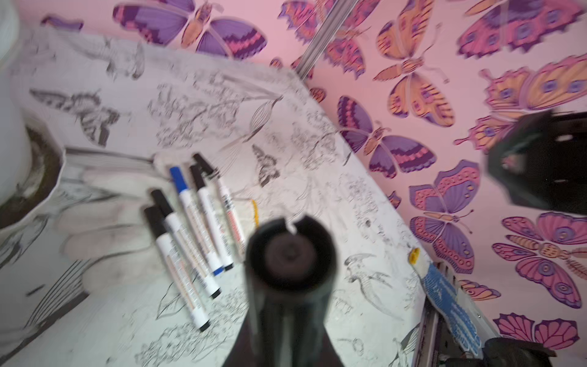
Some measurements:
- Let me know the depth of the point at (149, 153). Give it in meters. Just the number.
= 0.282
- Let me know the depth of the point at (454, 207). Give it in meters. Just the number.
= 0.557
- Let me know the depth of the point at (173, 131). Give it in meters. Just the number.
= 0.322
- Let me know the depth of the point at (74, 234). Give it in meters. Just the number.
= 0.198
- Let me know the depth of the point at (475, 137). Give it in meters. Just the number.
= 0.497
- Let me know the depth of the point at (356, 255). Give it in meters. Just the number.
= 0.414
